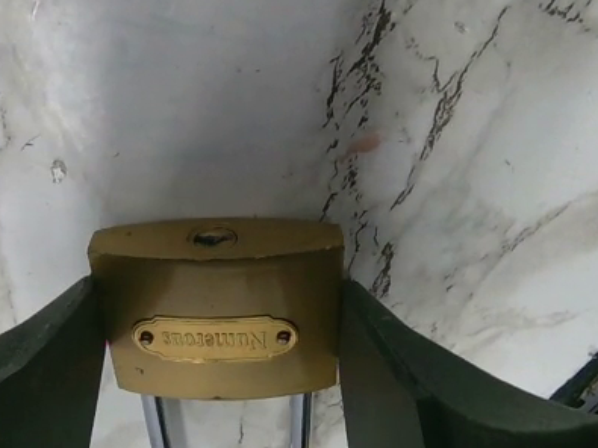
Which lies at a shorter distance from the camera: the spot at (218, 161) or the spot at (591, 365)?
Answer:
The spot at (218, 161)
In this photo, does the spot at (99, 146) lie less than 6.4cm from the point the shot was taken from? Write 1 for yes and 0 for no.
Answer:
0
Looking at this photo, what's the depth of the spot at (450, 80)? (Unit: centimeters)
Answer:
12.4cm
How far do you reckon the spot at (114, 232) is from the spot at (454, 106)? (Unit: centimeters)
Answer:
8.0cm
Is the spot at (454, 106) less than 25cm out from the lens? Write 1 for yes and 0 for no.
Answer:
1
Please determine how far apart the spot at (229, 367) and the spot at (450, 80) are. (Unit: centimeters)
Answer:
8.0cm
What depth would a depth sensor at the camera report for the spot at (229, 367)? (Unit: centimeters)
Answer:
13.9cm
